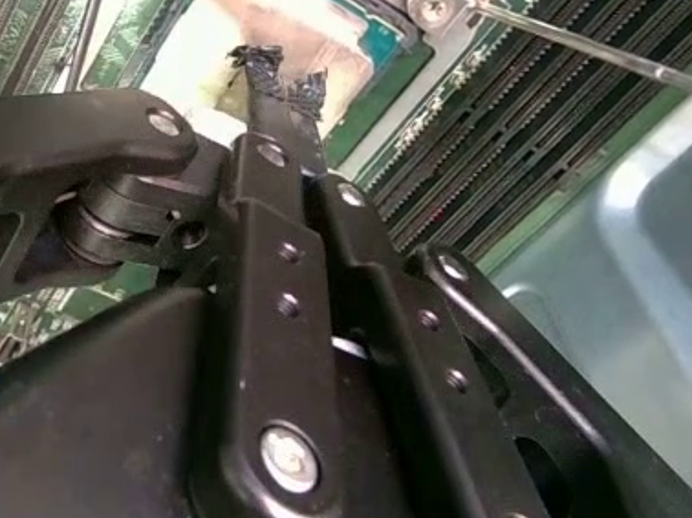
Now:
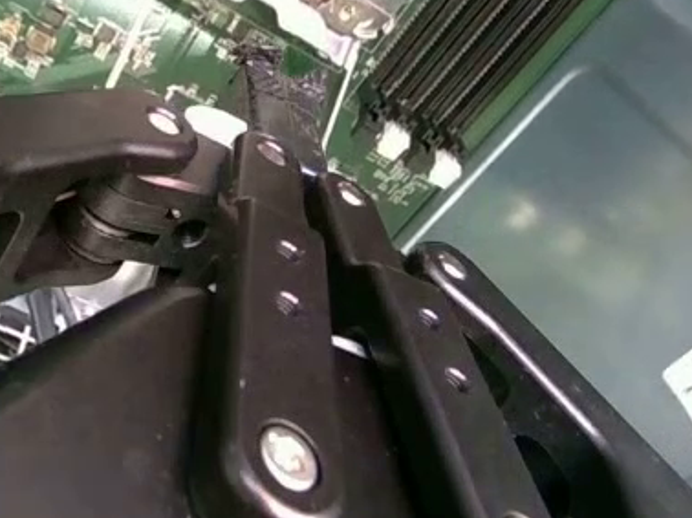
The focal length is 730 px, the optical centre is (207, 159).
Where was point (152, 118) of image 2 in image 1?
on the gripper
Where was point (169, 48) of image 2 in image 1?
hidden
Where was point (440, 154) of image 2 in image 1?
hidden
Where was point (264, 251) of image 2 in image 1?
on the gripper
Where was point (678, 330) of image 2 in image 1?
out of view
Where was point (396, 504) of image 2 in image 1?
on the gripper
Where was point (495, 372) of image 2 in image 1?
on the gripper
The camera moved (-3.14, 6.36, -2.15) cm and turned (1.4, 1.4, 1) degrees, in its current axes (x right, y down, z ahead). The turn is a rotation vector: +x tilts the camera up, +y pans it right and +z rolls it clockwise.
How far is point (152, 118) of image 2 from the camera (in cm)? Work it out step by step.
In image 1: it moves with the camera, so can't triangulate
Depth by eye ≈ 11.6 cm
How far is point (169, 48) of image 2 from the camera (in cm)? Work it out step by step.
In image 1: hidden, so can't triangulate
Depth by eye ≈ 22.3 cm
